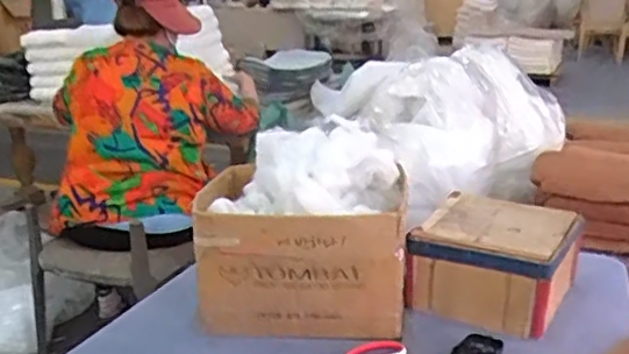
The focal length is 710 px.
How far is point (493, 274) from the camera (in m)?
1.047
